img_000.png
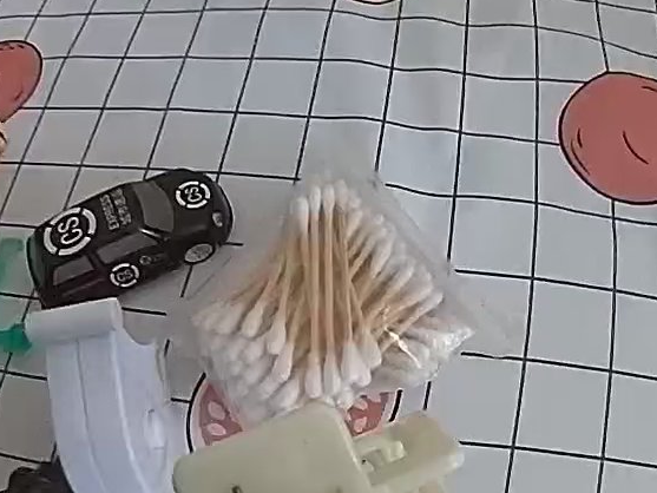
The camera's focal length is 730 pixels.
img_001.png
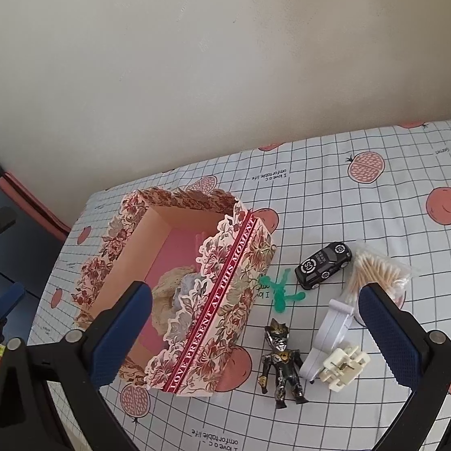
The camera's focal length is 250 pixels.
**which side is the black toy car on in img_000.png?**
left

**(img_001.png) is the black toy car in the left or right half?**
right

